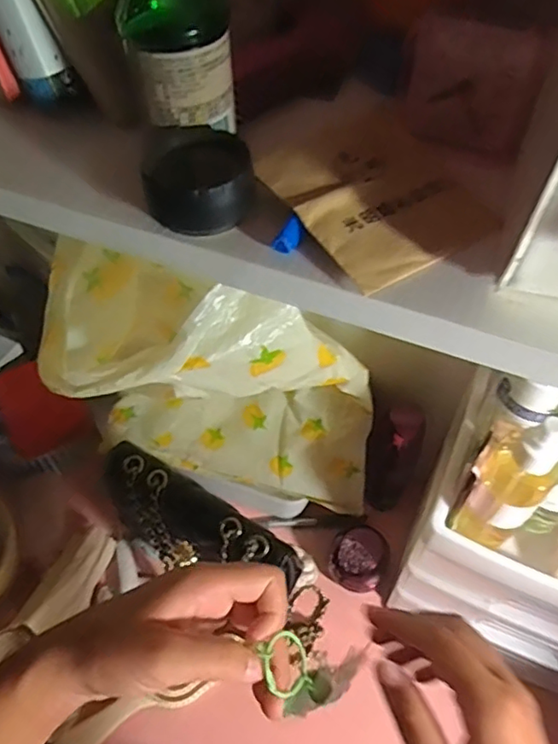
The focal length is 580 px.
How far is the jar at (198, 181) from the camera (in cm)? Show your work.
Edge pixels: (141, 181), (255, 181)
True size: about 4.8 cm
Size in the image = 255 - 141 = 114 px
Distance from the camera = focal length * true size / size in the image = 580 * 4.8 / 114 = 24.4 cm
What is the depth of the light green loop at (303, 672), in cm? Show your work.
Edge pixels: (277, 632), (292, 698)
True size: about 3.4 cm
Size in the image = sqrt((292 - 277)^2 + (698 - 632)^2) = 68 px
Distance from the camera = focal length * true size / size in the image = 580 * 3.4 / 68 = 29.0 cm
